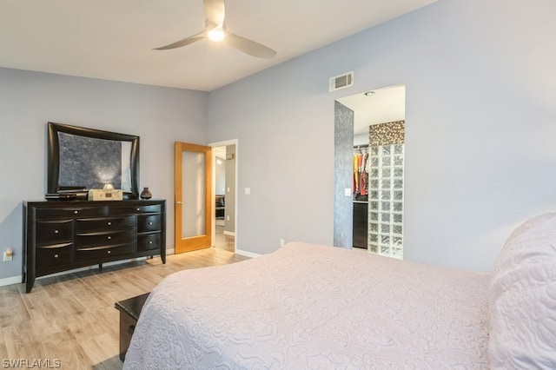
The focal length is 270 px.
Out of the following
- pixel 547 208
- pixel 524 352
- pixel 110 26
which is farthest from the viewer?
pixel 110 26

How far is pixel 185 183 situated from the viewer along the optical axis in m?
4.91

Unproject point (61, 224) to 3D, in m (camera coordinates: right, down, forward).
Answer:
(-2.57, 0.47, 3.18)

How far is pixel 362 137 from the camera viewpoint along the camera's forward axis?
5922mm

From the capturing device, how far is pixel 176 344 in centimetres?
104

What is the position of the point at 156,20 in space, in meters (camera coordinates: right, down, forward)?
(-1.18, -1.60, 2.60)

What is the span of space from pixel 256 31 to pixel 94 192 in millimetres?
2899

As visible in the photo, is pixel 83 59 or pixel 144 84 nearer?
pixel 83 59

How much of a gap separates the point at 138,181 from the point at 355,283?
392cm

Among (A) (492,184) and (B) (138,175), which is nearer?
(A) (492,184)

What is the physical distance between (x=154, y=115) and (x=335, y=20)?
319 centimetres

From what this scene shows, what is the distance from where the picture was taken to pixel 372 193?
4.53 metres

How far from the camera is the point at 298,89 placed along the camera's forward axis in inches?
149

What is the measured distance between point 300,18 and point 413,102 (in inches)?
57.3

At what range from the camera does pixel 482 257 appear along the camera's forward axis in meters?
2.38

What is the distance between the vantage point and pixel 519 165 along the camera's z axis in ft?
7.34

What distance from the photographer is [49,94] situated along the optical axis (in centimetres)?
346

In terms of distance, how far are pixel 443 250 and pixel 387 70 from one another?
197cm

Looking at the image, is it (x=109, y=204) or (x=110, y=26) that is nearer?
(x=110, y=26)

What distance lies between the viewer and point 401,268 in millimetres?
1676

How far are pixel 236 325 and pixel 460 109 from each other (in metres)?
2.69

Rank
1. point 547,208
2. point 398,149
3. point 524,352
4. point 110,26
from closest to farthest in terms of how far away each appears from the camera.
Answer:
point 524,352 → point 547,208 → point 110,26 → point 398,149

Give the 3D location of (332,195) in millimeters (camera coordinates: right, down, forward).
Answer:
(696, 139, 3436)
